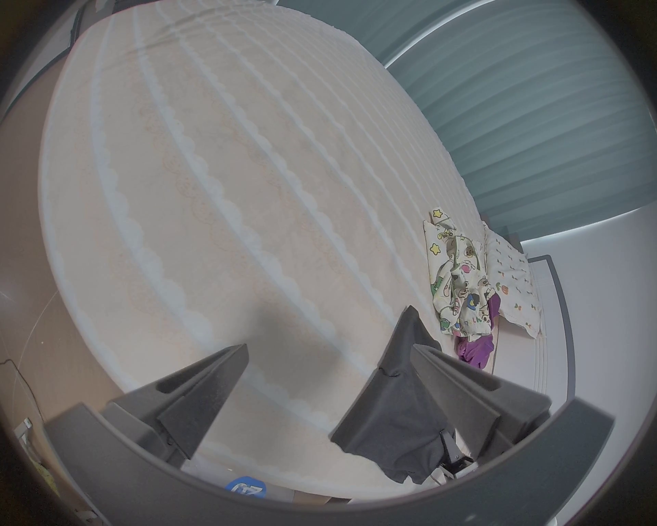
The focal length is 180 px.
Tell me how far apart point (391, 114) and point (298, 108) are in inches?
15.69

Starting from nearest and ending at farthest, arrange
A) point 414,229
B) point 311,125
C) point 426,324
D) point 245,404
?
1. point 245,404
2. point 311,125
3. point 426,324
4. point 414,229

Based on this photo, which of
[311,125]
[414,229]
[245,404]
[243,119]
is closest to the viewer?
[245,404]

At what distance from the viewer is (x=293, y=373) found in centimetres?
14.2

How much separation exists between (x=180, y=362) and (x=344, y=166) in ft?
0.93

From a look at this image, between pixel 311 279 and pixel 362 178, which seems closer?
pixel 311 279

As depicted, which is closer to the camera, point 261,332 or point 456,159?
point 261,332

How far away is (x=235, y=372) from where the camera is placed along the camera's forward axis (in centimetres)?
7.6

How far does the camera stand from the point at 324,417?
14.7 centimetres

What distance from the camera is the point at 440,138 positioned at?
3.407ft

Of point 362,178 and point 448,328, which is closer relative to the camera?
point 362,178

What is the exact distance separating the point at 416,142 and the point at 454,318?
546 millimetres

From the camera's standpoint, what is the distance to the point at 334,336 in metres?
0.17

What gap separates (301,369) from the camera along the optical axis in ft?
0.48

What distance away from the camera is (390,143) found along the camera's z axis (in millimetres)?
349

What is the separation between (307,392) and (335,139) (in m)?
0.33

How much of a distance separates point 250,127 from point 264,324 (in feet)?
0.69

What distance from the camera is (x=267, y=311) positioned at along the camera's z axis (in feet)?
0.47

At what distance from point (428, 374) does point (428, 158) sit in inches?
26.76

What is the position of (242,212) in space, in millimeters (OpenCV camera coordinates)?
(-75, -45, 145)

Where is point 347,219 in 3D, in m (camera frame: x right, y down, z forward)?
(0.025, -0.054, 0.216)

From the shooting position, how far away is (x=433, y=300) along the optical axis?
30.9 cm

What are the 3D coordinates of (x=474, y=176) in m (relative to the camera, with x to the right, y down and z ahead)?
(1.147, -0.675, 1.048)
